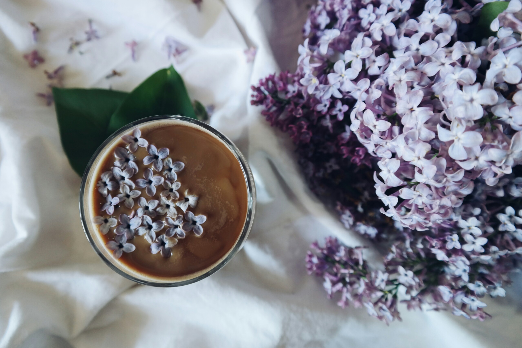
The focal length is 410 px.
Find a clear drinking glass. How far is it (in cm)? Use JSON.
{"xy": [100, 241], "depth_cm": 19.7}
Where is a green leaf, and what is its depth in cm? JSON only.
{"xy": [154, 99], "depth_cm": 22.8}
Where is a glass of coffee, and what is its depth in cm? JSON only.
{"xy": [167, 201], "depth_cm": 18.8}
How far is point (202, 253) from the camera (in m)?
0.19
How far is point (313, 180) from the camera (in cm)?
23.4
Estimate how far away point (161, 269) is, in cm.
19.4
